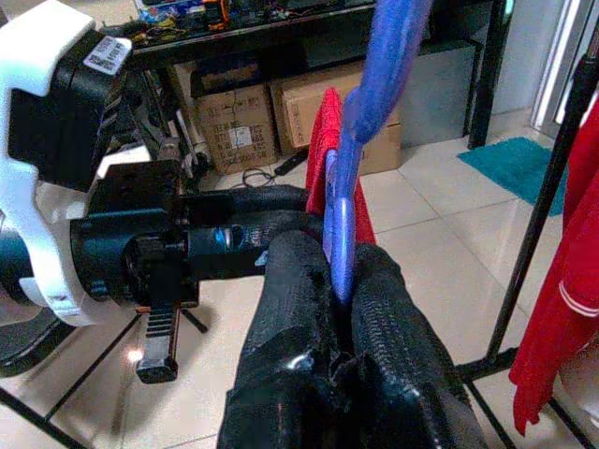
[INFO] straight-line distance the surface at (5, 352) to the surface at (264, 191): 82.0 cm
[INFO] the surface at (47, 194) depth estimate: 12.4 cm
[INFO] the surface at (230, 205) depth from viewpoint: 15.4 cm
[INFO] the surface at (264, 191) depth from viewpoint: 15.8 cm
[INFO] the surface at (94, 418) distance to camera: 94.8 cm
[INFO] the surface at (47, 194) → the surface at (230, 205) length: 6.3 cm
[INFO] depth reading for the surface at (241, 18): 123.5 cm
